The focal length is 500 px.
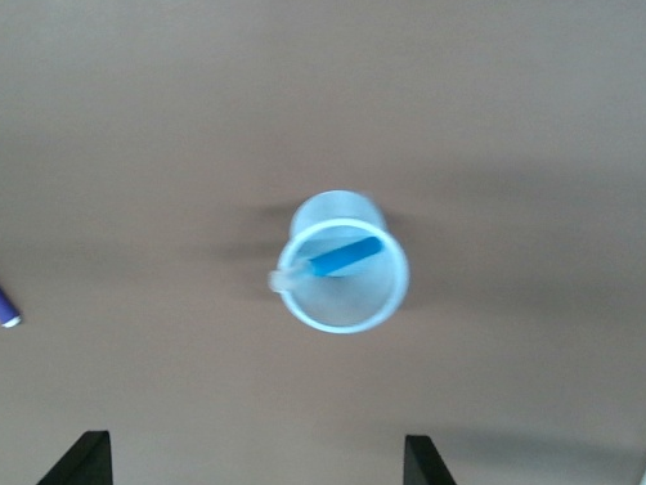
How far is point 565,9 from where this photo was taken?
0.388 metres

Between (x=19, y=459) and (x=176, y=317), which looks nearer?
(x=176, y=317)

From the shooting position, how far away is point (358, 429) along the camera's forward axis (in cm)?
52.1

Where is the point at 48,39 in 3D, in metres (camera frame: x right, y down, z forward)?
(-0.219, -0.162, 0.389)

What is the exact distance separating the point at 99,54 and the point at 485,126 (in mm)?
316

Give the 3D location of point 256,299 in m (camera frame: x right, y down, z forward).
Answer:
(-0.063, 0.054, 0.469)

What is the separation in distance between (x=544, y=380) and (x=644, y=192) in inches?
7.77

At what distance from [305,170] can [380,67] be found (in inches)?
3.96

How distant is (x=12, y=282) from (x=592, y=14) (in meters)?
0.547

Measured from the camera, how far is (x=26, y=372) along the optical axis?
49.6 cm

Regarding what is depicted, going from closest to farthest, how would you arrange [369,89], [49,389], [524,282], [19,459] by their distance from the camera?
[369,89], [524,282], [49,389], [19,459]

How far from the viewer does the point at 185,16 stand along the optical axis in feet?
1.264

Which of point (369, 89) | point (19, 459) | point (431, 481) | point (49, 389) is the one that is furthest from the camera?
point (19, 459)

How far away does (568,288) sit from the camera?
46.6 cm

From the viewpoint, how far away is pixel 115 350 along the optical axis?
0.487 metres

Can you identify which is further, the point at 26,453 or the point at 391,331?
the point at 26,453

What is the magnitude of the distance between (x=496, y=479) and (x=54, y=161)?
0.552 meters

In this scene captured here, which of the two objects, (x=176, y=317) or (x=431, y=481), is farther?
(x=176, y=317)

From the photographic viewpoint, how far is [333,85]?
404 millimetres

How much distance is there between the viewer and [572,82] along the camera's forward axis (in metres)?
0.405

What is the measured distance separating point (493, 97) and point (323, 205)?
16.0 cm

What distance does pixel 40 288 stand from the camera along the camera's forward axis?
0.463m

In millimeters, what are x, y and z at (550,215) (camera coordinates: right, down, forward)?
(196, -23, 442)
